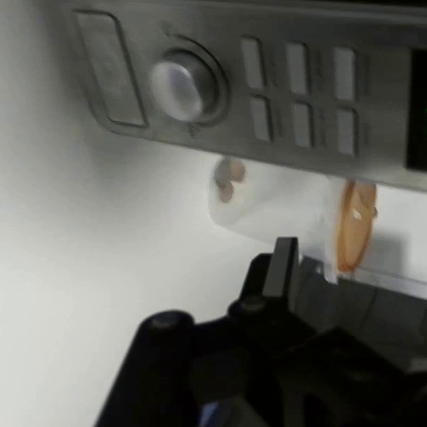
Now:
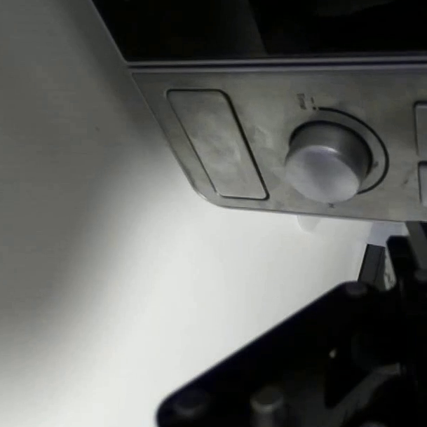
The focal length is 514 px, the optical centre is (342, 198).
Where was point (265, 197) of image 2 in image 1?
[144, 124]
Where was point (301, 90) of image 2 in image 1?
[166, 19]
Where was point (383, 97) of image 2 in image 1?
[221, 31]
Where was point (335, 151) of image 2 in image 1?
[187, 72]
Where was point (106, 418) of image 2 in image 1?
out of view
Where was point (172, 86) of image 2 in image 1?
[77, 7]
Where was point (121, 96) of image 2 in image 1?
[45, 18]
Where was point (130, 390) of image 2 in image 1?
out of view
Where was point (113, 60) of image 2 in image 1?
out of view
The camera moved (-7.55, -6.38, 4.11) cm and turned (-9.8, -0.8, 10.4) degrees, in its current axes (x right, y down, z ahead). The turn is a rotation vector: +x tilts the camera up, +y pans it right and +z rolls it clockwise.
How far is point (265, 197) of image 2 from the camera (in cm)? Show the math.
Match in image 1: (144, 124)
Lens distortion: small
With the camera's turn undone = (144, 124) rotated by (9.8, 0.8, -10.4) degrees = (127, 70)
Parallax in x = 127 - 265 = -138 px
Pixels from centre = 127 - 342 = -215 px
Depth = (focal length * move right - pixels from centre * move ahead) / parallax = (514 * (-7.55) - (-215) * 4.11) / (-138) = (-3880.7 - (-883.65)) / (-138) = -2997.05 / (-138) = 21.7 cm
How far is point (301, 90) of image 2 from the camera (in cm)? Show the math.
Match in image 1: (166, 19)
Lens distortion: small
With the camera's turn undone = (166, 19) rotated by (9.8, 0.8, -10.4) degrees = (122, -47)
Parallax in x = 122 - 301 = -179 px
Pixels from centre = 122 - 342 = -220 px
Depth = (focal length * move right - pixels from centre * move ahead) / parallax = (514 * (-7.55) - (-220) * 4.11) / (-179) = (-3880.7 - (-904.2)) / (-179) = -2976.5 / (-179) = 16.6 cm
